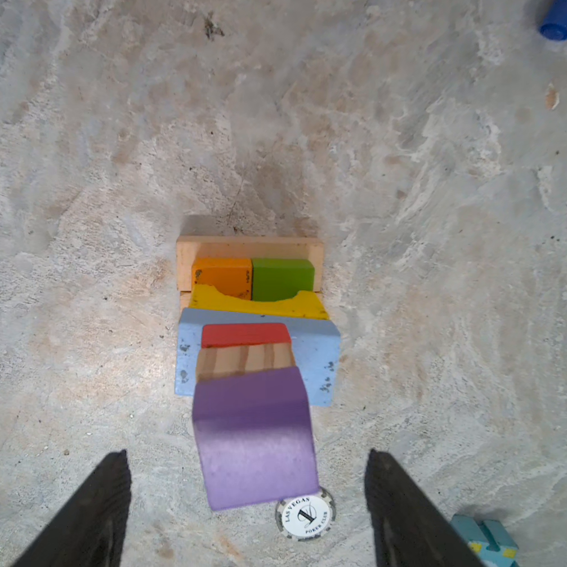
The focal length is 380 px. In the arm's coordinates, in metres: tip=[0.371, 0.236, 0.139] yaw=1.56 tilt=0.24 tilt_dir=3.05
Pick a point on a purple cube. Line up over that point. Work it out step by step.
Purple cube: at (254, 438)
Spot straight below the gripper: (239, 463)
Gap right in the picture ~ 0.004 m
Gap up in the picture ~ 0.007 m
Picture right, in the arm's axes = (cos(yaw), sin(yaw)) = (cos(1.56), sin(1.56)) = (0.011, 1.000)
Picture up, in the arm's axes = (-sin(yaw), cos(yaw)) = (-1.000, 0.011)
Move = gap right * picture right + gap up * picture up = 0.004 * (0.011, 1.000) + 0.007 * (-1.000, 0.011) = (-0.007, 0.004) m
New position = tip + move = (0.371, 0.236) + (-0.007, 0.004) = (0.364, 0.240) m
Distance to move = sqrt((-0.007)**2 + 0.004**2) = 0.008 m
Lined up before moving (within 0.02 m)? 0.008 < 0.02, so yes
